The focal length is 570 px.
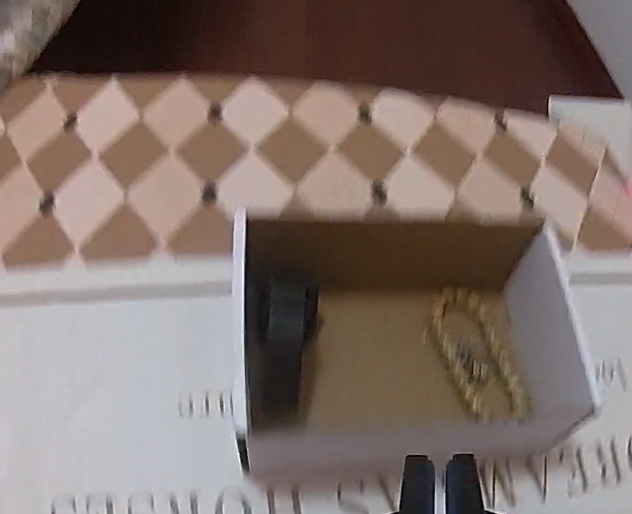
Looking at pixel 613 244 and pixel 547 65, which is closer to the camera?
pixel 613 244

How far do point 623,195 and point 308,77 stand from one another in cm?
86.6

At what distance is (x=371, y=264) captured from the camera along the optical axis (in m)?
0.336

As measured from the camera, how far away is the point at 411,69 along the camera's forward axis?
125.4 cm

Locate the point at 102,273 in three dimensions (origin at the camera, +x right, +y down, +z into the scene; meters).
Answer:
(-0.139, 0.008, 0.349)

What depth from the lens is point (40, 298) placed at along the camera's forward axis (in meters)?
0.335

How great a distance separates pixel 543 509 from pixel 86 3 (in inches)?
58.64

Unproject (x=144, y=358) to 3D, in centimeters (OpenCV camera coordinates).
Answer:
(-10.3, 5.6, 32.0)

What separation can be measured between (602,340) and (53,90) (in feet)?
1.584

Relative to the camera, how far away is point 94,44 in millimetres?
1192

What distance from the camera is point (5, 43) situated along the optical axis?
497 mm

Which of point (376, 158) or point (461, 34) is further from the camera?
point (461, 34)

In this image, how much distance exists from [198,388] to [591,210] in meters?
0.336

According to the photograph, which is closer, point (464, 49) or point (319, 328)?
point (319, 328)

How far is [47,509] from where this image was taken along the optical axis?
0.865 feet

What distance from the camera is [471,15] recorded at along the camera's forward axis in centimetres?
144.6

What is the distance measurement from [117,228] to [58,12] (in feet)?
1.261

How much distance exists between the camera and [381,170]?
16.58 inches

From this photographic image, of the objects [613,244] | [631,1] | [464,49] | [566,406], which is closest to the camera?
[566,406]

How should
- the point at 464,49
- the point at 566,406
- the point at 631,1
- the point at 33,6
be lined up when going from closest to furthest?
the point at 566,406
the point at 33,6
the point at 631,1
the point at 464,49

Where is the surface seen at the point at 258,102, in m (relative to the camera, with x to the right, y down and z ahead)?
(-0.050, -0.125, 0.449)

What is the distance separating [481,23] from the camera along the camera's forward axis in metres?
1.425

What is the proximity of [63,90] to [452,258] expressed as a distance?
1.157 ft
